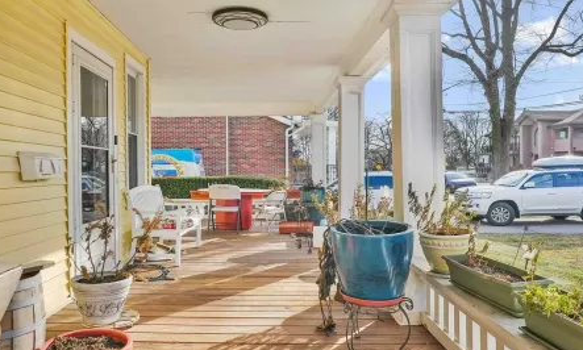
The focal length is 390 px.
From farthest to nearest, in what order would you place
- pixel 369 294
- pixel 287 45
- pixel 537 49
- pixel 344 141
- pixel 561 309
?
pixel 537 49
pixel 344 141
pixel 287 45
pixel 369 294
pixel 561 309

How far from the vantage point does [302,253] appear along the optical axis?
197 inches

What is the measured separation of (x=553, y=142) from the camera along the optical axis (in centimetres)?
910

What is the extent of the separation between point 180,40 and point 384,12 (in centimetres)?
234

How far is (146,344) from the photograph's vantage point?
242cm

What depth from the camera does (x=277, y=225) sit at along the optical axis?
7.63 m

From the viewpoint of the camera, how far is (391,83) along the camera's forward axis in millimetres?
2926

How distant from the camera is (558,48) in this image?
6779 millimetres

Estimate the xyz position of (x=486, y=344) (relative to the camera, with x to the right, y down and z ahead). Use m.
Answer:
(0.97, 0.84, 1.99)

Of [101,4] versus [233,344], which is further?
[101,4]

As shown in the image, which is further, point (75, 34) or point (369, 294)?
point (75, 34)

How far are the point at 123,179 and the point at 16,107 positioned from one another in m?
1.84

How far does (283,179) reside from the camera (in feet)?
43.8

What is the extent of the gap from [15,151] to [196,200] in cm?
511

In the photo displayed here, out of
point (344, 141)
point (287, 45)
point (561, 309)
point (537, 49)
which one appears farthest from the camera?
point (537, 49)

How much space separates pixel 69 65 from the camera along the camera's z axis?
3.06 m

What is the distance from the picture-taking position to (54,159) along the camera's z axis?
278 cm

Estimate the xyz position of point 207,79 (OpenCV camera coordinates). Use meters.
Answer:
(-1.39, -1.57, 6.41)

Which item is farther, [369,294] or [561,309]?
[369,294]

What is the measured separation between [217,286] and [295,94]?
4.98 metres

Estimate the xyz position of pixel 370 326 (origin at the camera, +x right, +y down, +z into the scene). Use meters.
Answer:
(0.53, 1.04, 2.71)

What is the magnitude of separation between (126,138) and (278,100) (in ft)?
14.8

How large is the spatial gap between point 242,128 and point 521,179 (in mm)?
9301
